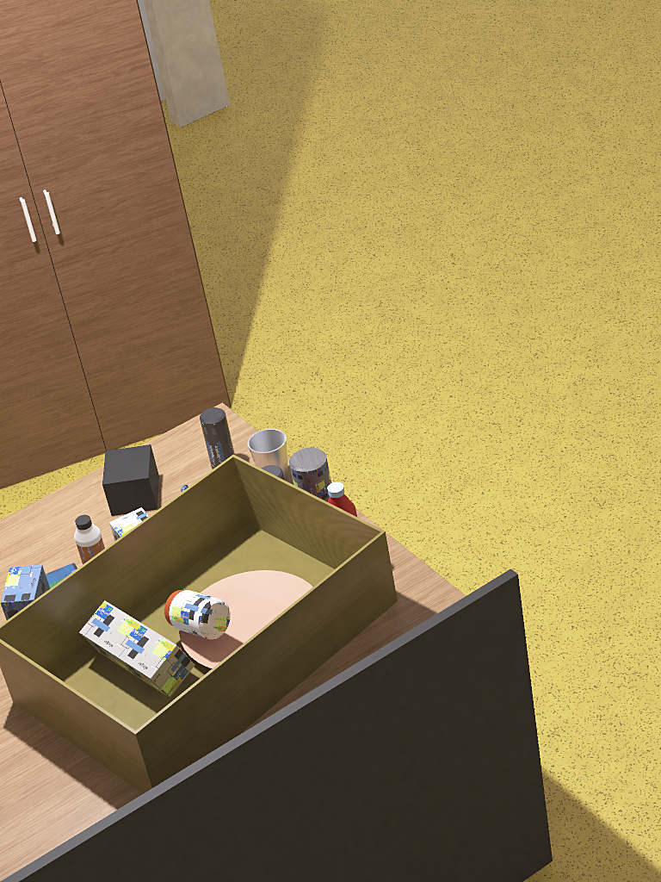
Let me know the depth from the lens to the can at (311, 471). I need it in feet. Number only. 11.6
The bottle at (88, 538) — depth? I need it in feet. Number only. 11.5
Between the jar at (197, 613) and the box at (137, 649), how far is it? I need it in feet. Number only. 0.4
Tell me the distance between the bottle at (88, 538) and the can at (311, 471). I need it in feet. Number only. 1.5
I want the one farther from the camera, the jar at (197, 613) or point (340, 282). point (340, 282)
